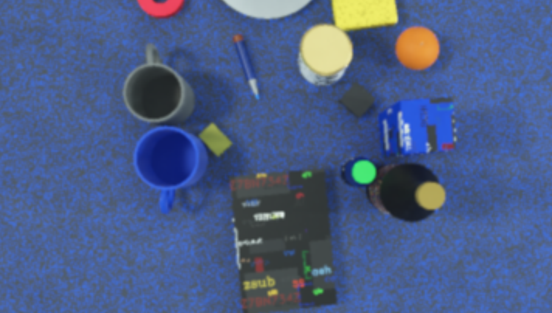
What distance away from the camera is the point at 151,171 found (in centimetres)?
98.6

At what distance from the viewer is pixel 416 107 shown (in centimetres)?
80.2

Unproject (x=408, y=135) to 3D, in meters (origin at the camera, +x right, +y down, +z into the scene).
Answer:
(0.168, -0.027, 0.801)

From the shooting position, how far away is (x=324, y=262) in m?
0.972

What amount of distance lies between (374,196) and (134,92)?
0.376m

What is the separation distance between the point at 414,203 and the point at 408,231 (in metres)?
0.266

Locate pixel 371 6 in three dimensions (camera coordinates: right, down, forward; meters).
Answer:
(0.147, -0.231, 0.977)

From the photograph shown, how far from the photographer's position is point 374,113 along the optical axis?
100.3cm

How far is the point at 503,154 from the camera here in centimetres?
99.7

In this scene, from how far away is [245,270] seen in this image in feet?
3.195

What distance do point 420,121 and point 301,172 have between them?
0.776ft

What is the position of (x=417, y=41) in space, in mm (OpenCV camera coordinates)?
(213, -174, 944)

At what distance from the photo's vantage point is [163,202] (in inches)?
36.24

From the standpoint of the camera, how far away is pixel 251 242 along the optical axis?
38.37 inches

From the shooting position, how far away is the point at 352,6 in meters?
0.977
